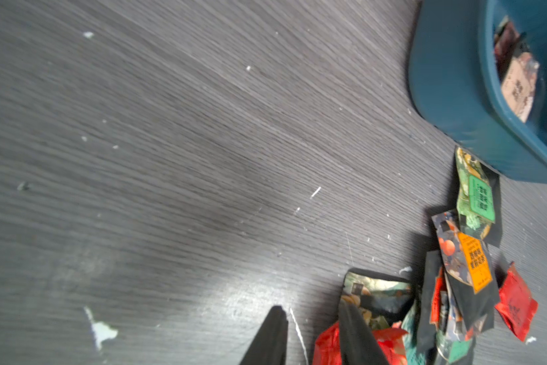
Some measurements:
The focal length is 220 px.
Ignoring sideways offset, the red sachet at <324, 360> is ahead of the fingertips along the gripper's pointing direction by 1.8 cm.
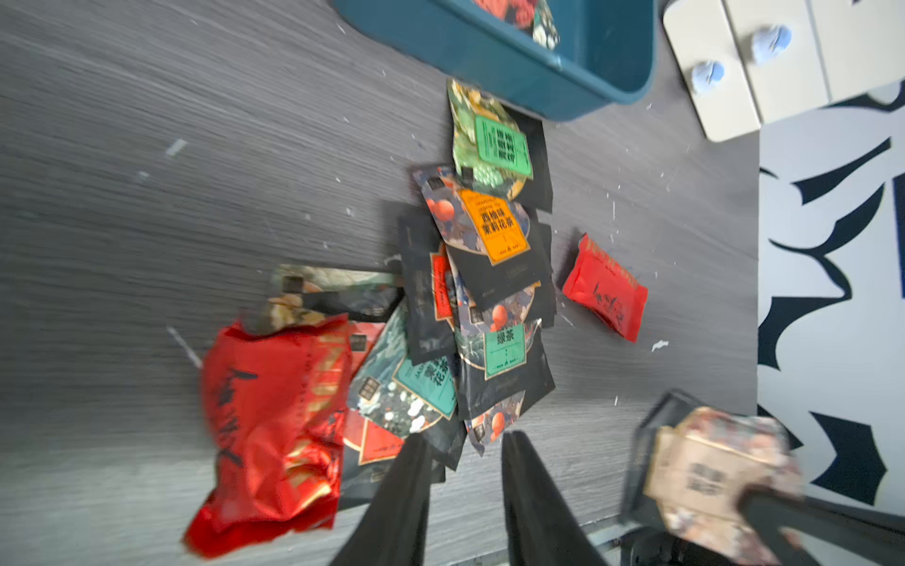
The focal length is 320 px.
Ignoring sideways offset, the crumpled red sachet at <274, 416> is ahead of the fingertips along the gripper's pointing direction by 2.3 cm.
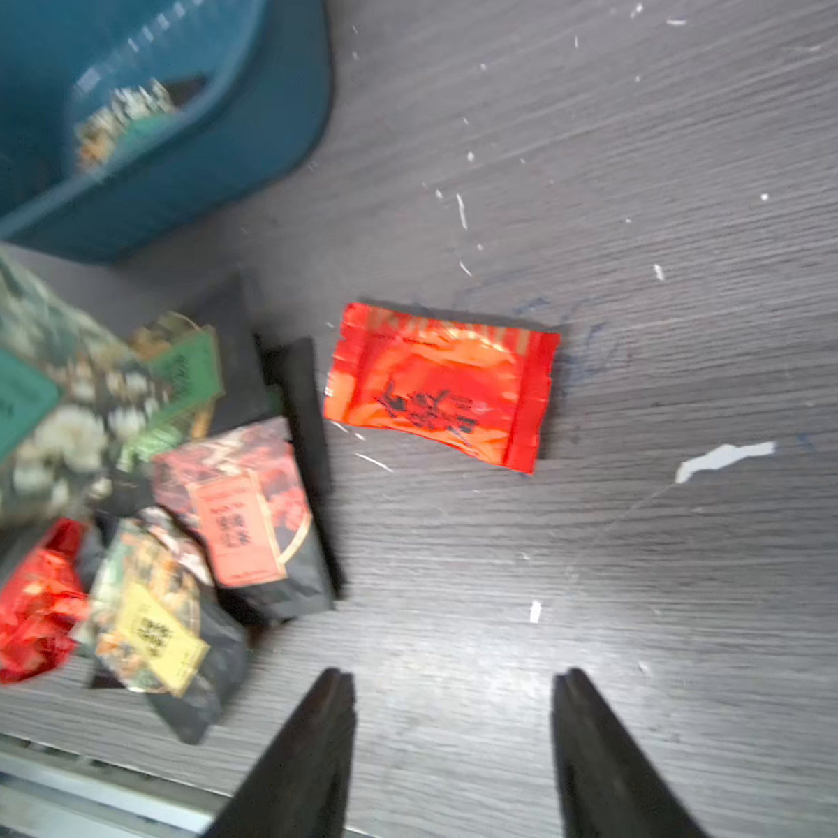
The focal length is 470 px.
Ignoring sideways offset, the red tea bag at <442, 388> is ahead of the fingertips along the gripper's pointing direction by 12.1 cm.
